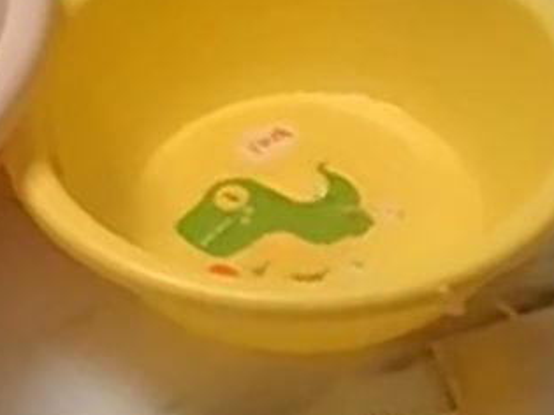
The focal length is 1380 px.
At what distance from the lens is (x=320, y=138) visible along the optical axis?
610 millimetres

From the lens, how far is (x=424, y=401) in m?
0.520

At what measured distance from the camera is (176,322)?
1.624 ft

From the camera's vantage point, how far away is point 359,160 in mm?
599

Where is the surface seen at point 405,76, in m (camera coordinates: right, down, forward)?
(0.054, -0.055, 0.579)

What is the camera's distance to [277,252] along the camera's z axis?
0.569 m

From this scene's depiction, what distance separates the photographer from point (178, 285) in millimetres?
487

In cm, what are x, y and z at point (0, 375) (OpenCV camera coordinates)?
(-10.7, 6.5, 53.4)

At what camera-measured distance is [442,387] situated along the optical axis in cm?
52.3

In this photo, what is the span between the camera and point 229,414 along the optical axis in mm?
517

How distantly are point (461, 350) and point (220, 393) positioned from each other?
0.310 feet

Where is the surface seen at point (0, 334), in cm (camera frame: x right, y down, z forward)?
(-10.7, 4.9, 53.2)

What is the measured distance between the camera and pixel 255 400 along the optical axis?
0.518 meters
